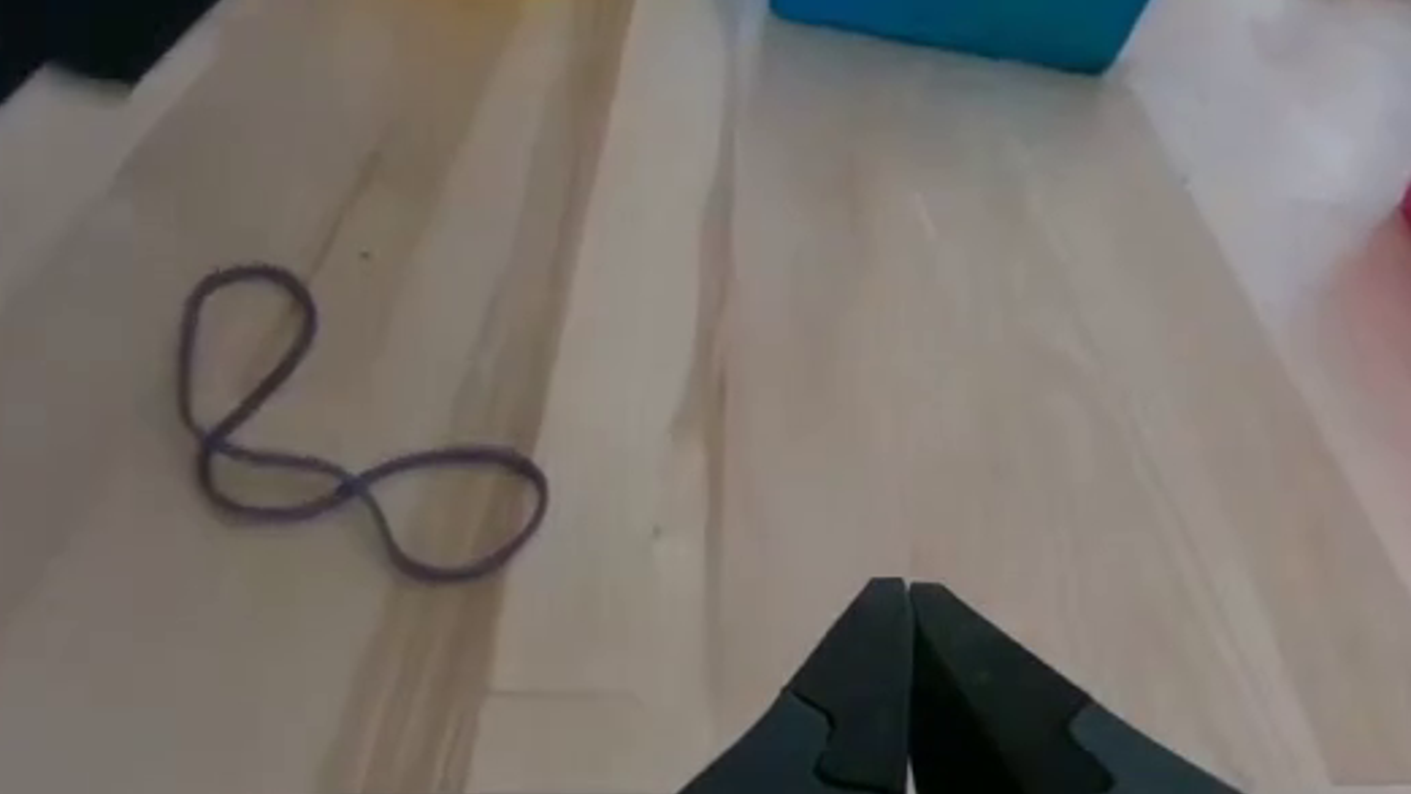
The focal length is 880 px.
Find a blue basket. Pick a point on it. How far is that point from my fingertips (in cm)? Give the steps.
Where the fingertips would meet: pixel (917, 613), depth ≈ 10.9 cm
Blue basket: pixel (1052, 20), depth ≈ 39.8 cm
Ahead = object depth - fingertip depth = 39.8 - 10.9 = 28.9 cm
Right of the fingertips ≈ 9.0 cm
Down from the fingertips ≈ -22.1 cm
Distance = √(ahead² + right² + down²) = √(28.9² + 9.0² + (-22.1)²) = 37.5 cm
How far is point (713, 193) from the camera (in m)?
0.306
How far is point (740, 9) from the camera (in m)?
0.406
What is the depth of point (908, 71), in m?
0.391
